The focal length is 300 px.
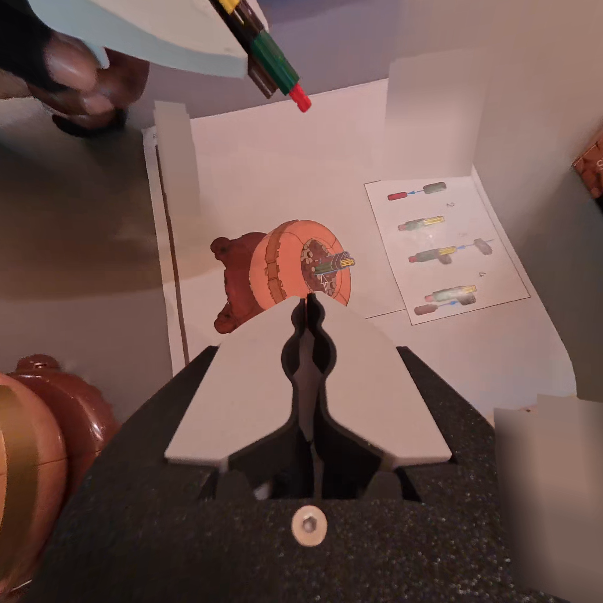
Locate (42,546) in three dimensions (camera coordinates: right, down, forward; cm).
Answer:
(-7.8, 7.4, 8.8)

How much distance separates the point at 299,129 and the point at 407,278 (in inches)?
4.28

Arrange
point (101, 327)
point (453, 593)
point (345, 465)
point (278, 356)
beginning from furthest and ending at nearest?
point (101, 327) > point (278, 356) > point (345, 465) > point (453, 593)

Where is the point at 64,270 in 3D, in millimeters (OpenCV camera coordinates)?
(-123, -15, 161)

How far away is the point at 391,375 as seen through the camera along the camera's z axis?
8.2 centimetres

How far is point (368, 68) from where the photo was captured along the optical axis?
0.191 meters

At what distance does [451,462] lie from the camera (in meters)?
0.060

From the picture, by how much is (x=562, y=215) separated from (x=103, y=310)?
24.0 cm

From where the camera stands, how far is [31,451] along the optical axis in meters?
0.083

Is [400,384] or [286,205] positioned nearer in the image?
[400,384]

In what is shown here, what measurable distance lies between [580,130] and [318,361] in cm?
20.2

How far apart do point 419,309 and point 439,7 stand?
20.7cm

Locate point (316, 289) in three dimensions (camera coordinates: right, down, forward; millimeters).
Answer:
(8, -5, 148)

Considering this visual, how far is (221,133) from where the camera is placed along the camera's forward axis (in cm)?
18.2

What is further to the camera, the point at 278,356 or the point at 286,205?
the point at 286,205

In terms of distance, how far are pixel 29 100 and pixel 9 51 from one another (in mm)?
130

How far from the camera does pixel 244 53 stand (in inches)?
3.75

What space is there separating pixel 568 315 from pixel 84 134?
27.9 cm

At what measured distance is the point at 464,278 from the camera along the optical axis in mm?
144

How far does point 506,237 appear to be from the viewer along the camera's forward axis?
15.1 cm

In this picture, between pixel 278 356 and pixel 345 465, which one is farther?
pixel 278 356

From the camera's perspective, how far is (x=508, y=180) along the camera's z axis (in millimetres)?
161

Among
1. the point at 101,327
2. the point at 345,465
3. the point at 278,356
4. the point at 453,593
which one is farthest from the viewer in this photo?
the point at 101,327
